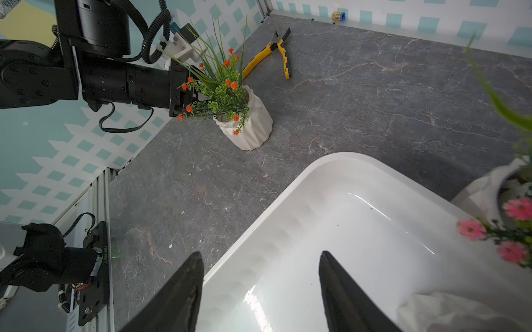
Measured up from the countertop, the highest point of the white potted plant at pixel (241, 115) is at 15cm.
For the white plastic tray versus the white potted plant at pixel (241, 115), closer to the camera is the white plastic tray.
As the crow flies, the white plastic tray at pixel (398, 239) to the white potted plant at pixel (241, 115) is 24cm.
